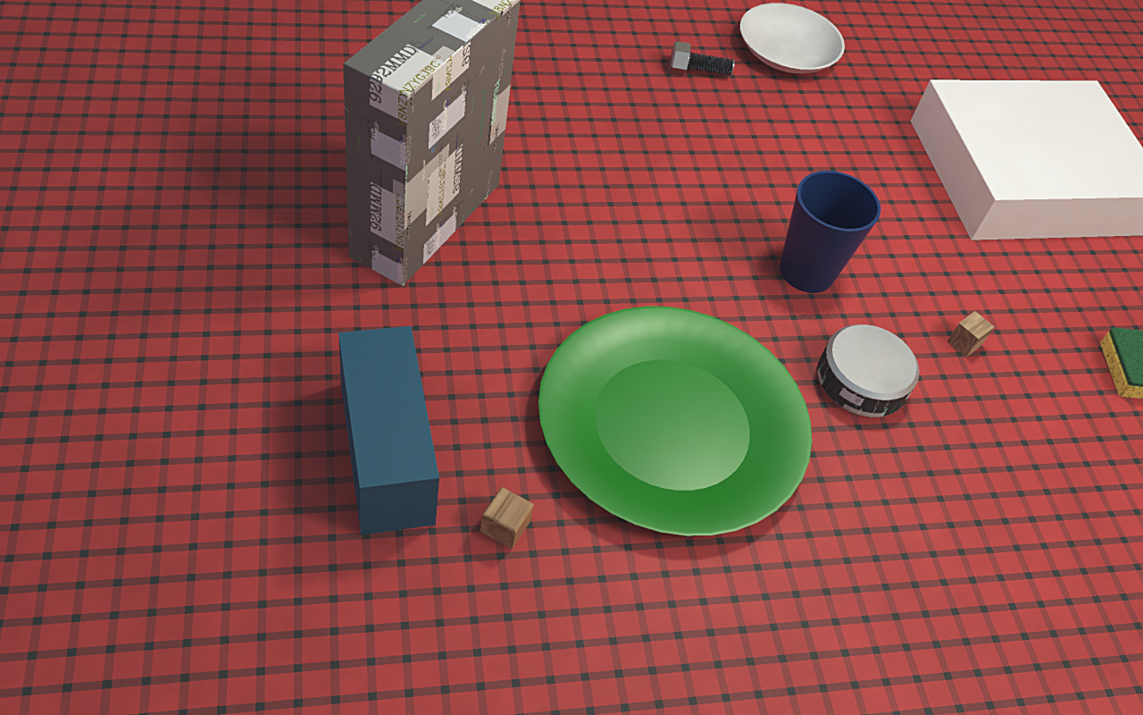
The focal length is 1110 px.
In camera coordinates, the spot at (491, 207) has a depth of 1.091 meters.
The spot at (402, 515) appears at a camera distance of 0.846 meters.
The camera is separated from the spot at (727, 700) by 0.815 meters.
